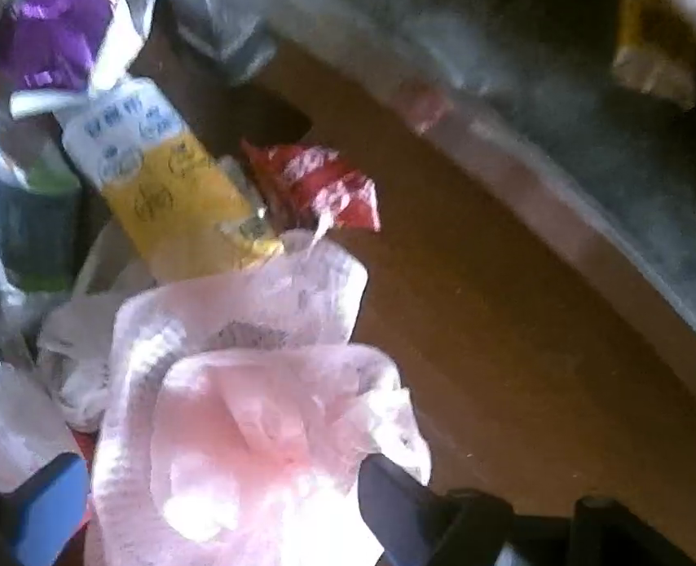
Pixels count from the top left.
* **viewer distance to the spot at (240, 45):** 256 millimeters
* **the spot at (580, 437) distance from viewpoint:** 261 millimeters
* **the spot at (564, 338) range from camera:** 272 millimeters
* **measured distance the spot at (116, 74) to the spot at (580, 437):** 253 millimeters
